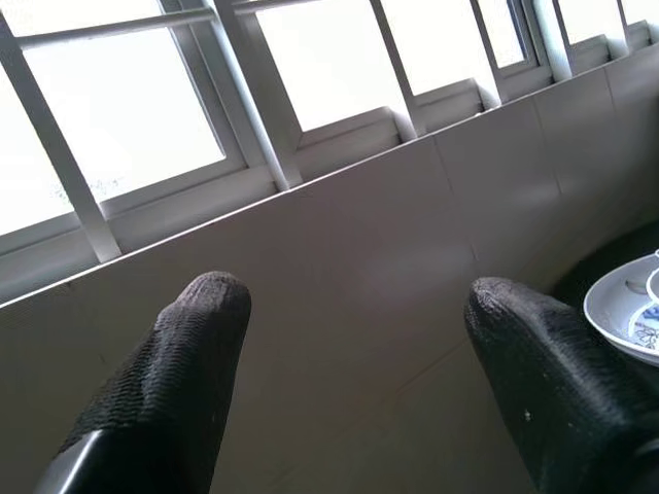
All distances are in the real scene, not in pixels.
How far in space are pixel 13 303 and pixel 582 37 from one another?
1.001 meters

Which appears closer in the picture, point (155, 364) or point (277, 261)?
point (155, 364)

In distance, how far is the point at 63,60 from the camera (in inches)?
16.22

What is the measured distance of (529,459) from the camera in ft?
0.248

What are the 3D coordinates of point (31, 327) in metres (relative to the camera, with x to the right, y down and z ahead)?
(-0.224, 0.061, 0.309)

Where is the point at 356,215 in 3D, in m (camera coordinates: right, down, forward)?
(0.027, -0.032, 0.446)

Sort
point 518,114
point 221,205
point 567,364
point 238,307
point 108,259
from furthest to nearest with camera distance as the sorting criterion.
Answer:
point 518,114 → point 221,205 → point 108,259 → point 238,307 → point 567,364

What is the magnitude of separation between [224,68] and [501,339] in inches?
18.60

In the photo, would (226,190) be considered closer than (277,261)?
No

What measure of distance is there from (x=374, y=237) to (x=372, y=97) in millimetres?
236

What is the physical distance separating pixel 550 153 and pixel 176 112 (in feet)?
1.687

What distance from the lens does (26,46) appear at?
0.371 meters

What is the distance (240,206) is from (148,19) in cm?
20.9

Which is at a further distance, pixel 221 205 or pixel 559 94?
pixel 559 94

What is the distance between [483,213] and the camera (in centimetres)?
53.7

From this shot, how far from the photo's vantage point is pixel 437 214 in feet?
1.640

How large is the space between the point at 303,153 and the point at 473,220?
230 millimetres

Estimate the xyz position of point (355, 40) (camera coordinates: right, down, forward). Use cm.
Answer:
(3.3, -28.4, 57.2)

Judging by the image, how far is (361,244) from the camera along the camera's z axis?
0.449m

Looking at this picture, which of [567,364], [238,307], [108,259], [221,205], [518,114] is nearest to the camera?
[567,364]

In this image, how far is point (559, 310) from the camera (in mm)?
73

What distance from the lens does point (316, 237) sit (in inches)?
16.66

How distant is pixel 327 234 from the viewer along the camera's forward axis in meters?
0.429
